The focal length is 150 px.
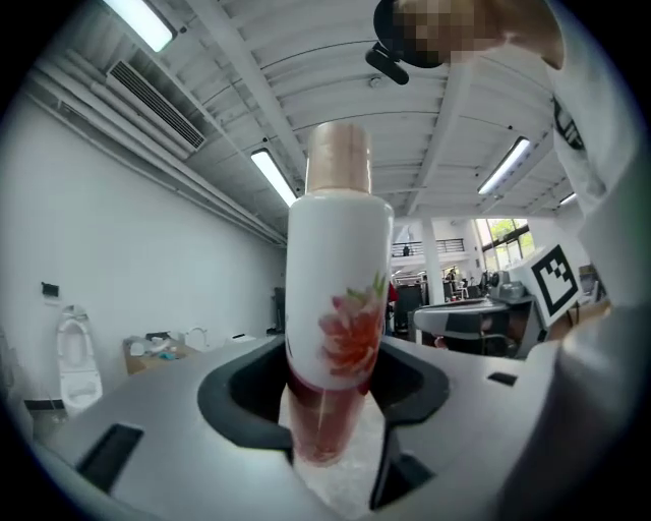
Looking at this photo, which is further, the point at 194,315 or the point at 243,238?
the point at 243,238

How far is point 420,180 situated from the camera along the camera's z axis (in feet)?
6.85

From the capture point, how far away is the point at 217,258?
231.8cm

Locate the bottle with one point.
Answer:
(338, 306)

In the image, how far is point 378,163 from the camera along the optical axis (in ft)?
6.42

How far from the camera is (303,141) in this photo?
5.238 ft

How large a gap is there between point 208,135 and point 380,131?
2.05m

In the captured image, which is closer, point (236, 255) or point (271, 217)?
point (236, 255)

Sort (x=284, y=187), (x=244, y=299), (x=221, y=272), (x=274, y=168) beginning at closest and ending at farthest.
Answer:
(x=274, y=168)
(x=284, y=187)
(x=221, y=272)
(x=244, y=299)

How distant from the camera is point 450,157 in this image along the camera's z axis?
1.66 metres

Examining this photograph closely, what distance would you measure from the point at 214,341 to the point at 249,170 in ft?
8.96

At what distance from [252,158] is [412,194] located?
2678mm

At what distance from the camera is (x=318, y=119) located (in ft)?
4.29

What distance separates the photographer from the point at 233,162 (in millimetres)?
1735

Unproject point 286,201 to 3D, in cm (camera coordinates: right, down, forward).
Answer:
(-58.3, -91.0, 223.4)

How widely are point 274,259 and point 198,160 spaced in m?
2.98

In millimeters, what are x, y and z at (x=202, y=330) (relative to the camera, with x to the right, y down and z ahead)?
(-1655, 938, 1680)

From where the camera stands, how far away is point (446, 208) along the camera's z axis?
9.645ft
